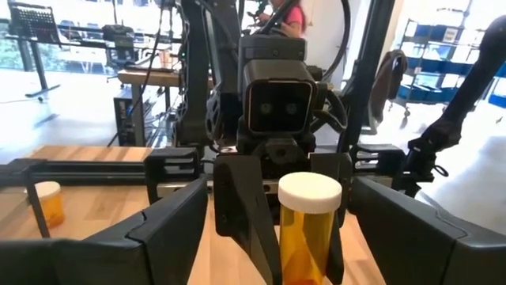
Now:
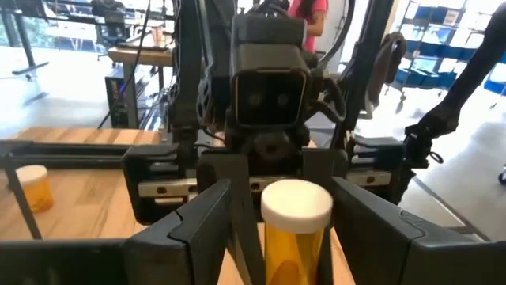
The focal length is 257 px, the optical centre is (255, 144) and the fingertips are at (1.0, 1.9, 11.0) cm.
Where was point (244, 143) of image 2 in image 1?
[256, 148]
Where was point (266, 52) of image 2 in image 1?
[275, 65]
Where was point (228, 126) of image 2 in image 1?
[241, 133]
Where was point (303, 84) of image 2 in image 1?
[310, 94]
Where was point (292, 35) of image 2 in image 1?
[294, 53]
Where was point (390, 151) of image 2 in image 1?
[390, 155]
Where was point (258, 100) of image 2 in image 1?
[269, 108]
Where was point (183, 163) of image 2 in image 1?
[197, 168]
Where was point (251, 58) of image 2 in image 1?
[263, 71]
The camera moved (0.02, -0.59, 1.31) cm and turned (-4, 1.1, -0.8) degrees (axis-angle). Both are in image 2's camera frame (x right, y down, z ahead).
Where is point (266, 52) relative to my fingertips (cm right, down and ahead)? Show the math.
Match in image 1: (275, 65)
Lens distortion: small
With the camera's turn undone = (275, 65) rotated by (4, -1.1, 0.8) degrees = (272, 45)
Shift in y = 45 − 52 = -7 px, too small to triangulate
Depth ≈ 16.0 cm
Right of the camera = (x − centre x) × depth ÷ focal length = (266 − 255) × 16.0 ÷ 257 = 0.7 cm
Down from the camera = (y − centre y) × depth ÷ focal length = (52 − 144) × 16.0 ÷ 257 = -5.7 cm
From the fingertips = (right, down, depth) − fingertips = (0.7, -5.7, 16.0) − (1.0, 1.9, 11.0) = (-0.3, -7.6, 5.0) cm
Would the fingertips close on that exact spot? no
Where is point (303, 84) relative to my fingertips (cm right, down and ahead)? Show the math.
Match in image 1: (310, 94)
Lens distortion: small
With the camera's turn undone = (310, 94) rotated by (4, -1.1, 0.8) degrees = (307, 76)
Shift in y = 76 − 84 = -8 px, too small to triangulate
Depth ≈ 15.9 cm
Right of the camera = (x − centre x) × depth ÷ focal length = (303 − 255) × 15.9 ÷ 257 = 3.0 cm
Down from the camera = (y − centre y) × depth ÷ focal length = (84 − 144) × 15.9 ÷ 257 = -3.7 cm
From the fingertips = (right, down, depth) − fingertips = (3.0, -3.7, 15.9) − (1.0, 1.9, 11.0) = (2.0, -5.6, 4.9) cm
Would the fingertips close on that exact spot? no
